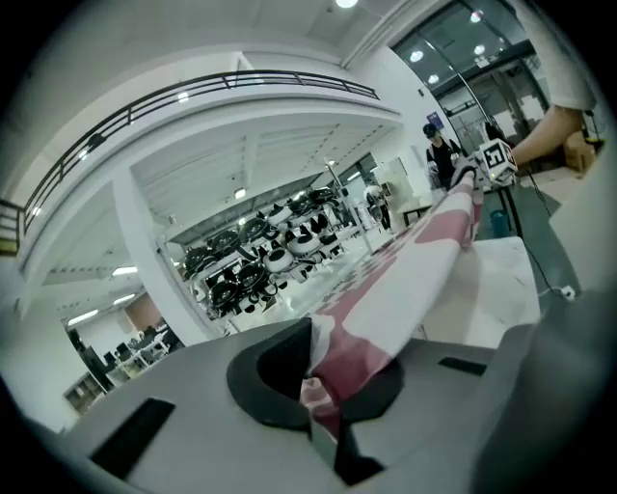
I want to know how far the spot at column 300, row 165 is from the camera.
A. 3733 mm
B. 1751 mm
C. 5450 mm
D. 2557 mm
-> A. 3733 mm
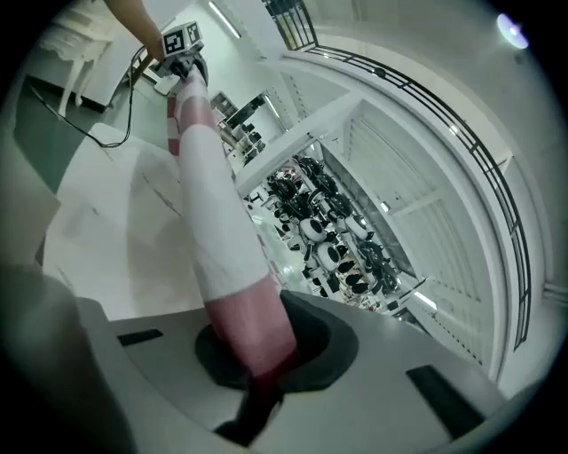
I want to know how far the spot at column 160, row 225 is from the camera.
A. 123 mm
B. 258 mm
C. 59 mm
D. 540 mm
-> B. 258 mm
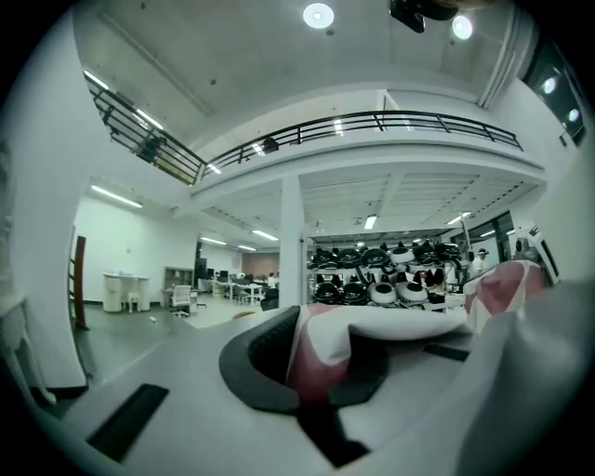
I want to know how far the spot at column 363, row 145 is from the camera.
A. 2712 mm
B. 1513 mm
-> B. 1513 mm
